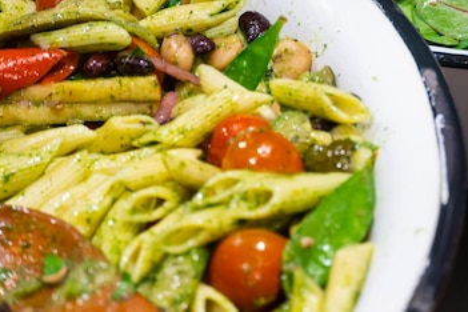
1. What's the range from the camera to pixel (398, 138) (inches)? Round it.
approximately 16 inches
2. Can you tell how far the sliced onion seen at (175, 71) is from the camera (inches)? Round it.
approximately 18 inches
3. What's the range from the camera to the penne pasta seen at (92, 91) (inches)? Round it.
approximately 18 inches
4. what depth is the cherry tomato seen at (262, 152) at
Report lengths in inches. Round it.
approximately 16 inches
